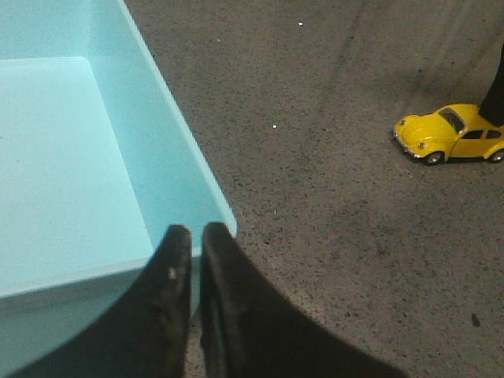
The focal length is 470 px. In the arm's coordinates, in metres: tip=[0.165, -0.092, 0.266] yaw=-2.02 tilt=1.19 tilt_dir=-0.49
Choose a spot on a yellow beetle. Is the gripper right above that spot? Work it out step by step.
Yellow beetle: at (451, 132)
Spot straight below the gripper: below the picture
Gap right in the picture ≈ 0.241 m
Gap up in the picture ≈ 0.248 m
Picture right, in the arm's axes = (cos(yaw), sin(yaw)) = (cos(-2.02), sin(-2.02)) = (-0.434, -0.901)
Picture up, in the arm's axes = (-sin(yaw), cos(yaw)) = (0.901, -0.434)
Move = gap right * picture right + gap up * picture up = 0.241 * (-0.434, -0.901) + 0.248 * (0.901, -0.434) = (0.119, -0.325) m
Goal = tip + move = (0.165, -0.092) + (0.119, -0.325) = (0.284, -0.417) m
Distance to move = sqrt(0.119^2 + (-0.325)^2) = 0.346 m
Lined up (within 0.02 m)? 0.346 >= 0.02, so no
